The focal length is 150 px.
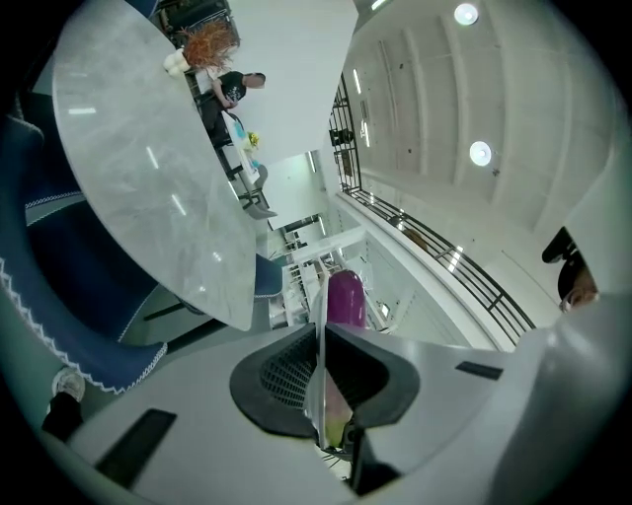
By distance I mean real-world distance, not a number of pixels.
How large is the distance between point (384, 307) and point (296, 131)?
455.3 cm

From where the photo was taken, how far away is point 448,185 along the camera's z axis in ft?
13.59

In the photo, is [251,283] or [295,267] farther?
[295,267]

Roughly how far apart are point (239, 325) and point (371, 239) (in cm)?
327.1

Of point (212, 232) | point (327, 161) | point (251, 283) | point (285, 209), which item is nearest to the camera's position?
point (212, 232)

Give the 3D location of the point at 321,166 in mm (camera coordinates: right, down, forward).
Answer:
(93, -2785, 4551)

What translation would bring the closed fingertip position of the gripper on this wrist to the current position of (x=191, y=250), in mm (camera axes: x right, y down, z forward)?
(-329, -54, 201)

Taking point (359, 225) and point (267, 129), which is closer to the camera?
point (267, 129)

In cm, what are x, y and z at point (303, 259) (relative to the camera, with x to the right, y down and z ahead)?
(-32.4, 20.5, 322.5)

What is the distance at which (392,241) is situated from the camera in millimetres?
2915

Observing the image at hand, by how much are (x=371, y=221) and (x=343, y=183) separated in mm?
2507

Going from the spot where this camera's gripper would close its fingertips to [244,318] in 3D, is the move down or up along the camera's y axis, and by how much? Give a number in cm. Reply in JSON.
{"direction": "down", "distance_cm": 16.9}

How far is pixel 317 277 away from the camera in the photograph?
2829 mm

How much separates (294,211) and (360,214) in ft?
10.77

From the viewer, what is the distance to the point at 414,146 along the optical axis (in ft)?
14.97

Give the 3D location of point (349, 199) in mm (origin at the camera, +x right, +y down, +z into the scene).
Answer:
(978, -1636, 4622)

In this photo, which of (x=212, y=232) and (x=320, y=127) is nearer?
(x=212, y=232)

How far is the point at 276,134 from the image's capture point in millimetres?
2511

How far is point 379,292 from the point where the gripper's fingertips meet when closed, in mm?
4645

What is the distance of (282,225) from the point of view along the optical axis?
6.52 metres

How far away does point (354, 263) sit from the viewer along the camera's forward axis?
272.0cm

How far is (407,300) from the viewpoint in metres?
2.87

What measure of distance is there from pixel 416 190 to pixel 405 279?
4241 mm

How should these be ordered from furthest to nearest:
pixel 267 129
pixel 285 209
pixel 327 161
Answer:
1. pixel 285 209
2. pixel 327 161
3. pixel 267 129

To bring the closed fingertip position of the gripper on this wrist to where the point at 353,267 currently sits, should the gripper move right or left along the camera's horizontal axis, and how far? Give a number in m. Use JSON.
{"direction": "right", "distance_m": 0.624}

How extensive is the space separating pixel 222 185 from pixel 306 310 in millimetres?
2262

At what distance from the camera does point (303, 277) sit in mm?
2831
